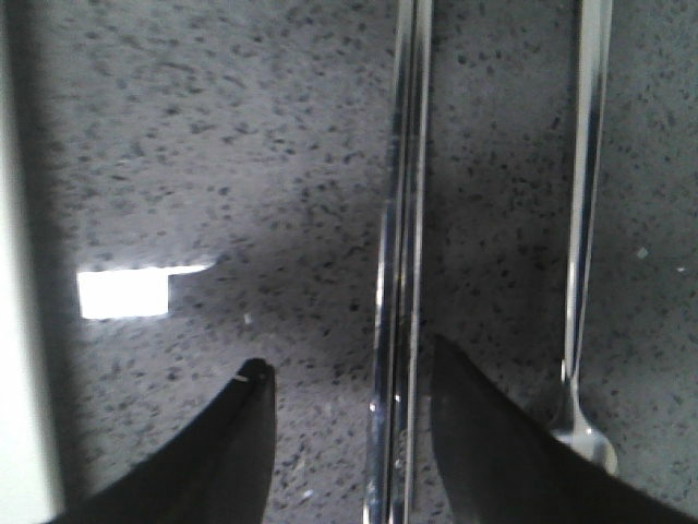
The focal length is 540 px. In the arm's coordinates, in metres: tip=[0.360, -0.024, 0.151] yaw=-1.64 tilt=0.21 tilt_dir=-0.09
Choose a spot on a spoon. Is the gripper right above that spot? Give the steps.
Spoon: at (570, 426)
Going straight down, the gripper lands at: (357, 342)
Gap right in the image ~ 0.062 m
Gap up in the image ~ -0.027 m
Image right, in the arm's axes = (cos(yaw), sin(yaw)) = (cos(-1.64), sin(-1.64)) = (-0.069, -0.998)
Image up, in the arm's axes = (-sin(yaw), cos(yaw)) = (0.998, -0.069)
Move = gap right * image right + gap up * image up = 0.062 * (-0.069, -0.998) + (-0.027) * (0.998, -0.069) = (-0.031, -0.060) m
Target = tip + move = (0.360, -0.024) + (-0.031, -0.060) = (0.329, -0.084) m
Distance to move = sqrt((-0.031)**2 + (-0.060)**2) = 0.068 m
Lined up (within 0.02 m)? 0.068 >= 0.02, so no
